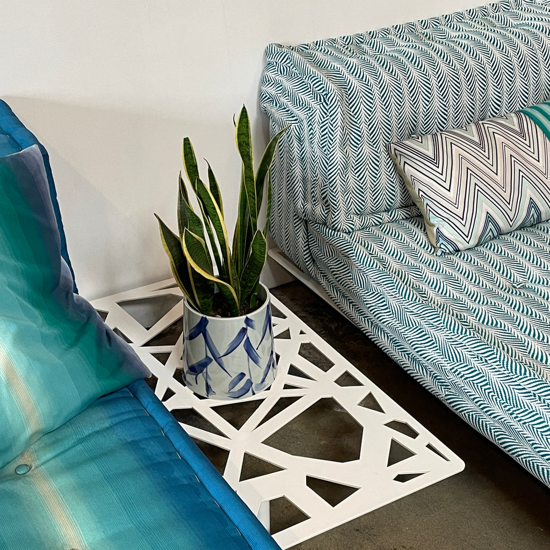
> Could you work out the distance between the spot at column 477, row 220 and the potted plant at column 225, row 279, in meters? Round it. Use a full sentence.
distance from the spot at column 477, row 220 to the potted plant at column 225, row 279 is roughly 0.6 m
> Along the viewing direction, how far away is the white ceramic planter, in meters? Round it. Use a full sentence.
The depth of the white ceramic planter is 1.8 m.
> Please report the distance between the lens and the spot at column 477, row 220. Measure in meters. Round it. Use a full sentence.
The image puts the spot at column 477, row 220 at a depth of 2.1 m.
